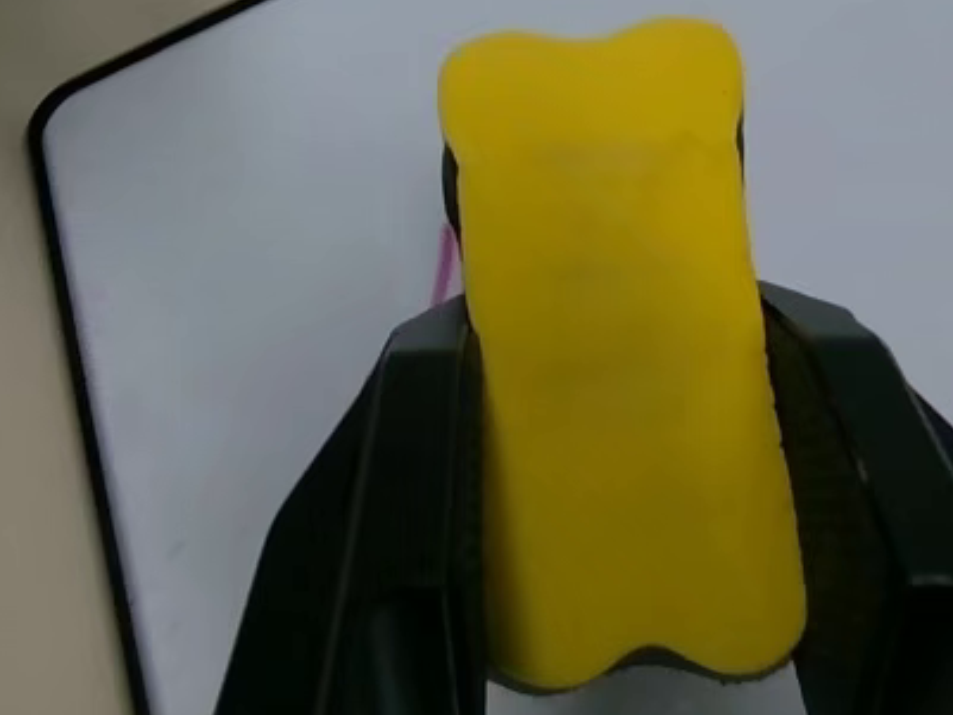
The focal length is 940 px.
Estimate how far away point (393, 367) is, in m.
0.081
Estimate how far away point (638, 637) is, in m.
0.076
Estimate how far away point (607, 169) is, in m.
0.095
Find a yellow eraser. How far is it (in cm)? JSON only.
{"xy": [640, 521], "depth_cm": 7.9}
